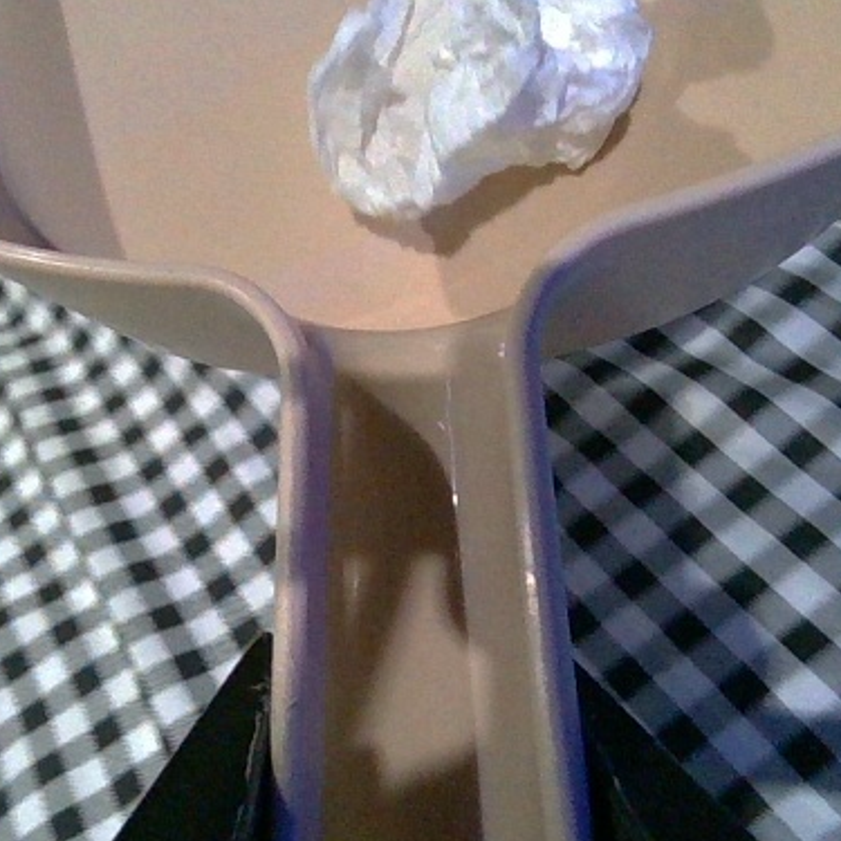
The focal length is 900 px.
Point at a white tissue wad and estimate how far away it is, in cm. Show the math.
Location: (483, 72)
Edge pixels: (309, 122), (641, 18)
Size in the image = √((641 - 309)² + (122 - 18)²) = 348 px
True size ≈ 6.4 cm
Depth = focal length × true size / size in the image = 900 × 6.4 / 348 = 16.6 cm
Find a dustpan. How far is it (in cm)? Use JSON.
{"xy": [68, 99], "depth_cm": 19.7}
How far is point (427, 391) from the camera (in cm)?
10.9
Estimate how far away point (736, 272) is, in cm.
10.9
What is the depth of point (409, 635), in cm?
10.0
